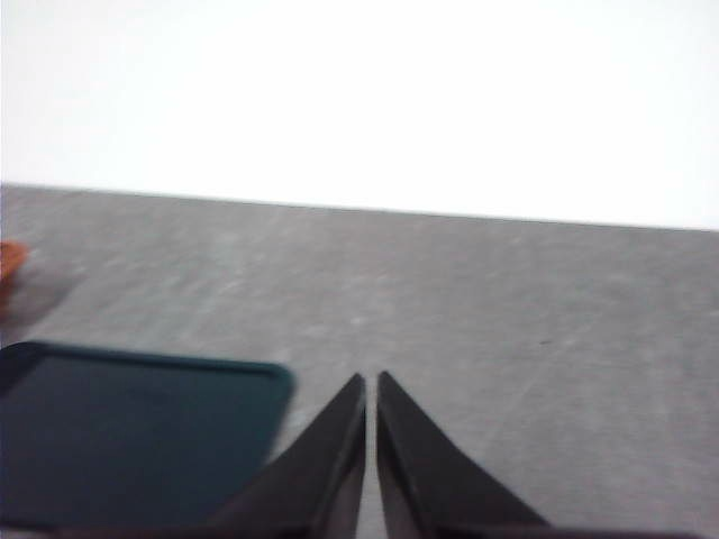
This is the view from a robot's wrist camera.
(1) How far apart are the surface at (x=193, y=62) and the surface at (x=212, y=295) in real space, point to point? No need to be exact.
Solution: ~33 cm
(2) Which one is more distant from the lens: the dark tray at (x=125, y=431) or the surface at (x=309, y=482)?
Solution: the dark tray at (x=125, y=431)
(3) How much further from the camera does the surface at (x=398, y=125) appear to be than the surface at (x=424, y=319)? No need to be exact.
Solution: ~16 cm
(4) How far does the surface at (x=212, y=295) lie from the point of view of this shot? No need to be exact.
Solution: ~54 cm
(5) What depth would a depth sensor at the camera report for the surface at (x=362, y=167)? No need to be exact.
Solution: ~72 cm
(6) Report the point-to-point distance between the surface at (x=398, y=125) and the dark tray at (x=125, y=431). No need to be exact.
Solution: ~49 cm
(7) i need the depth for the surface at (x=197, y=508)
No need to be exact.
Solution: ~33 cm
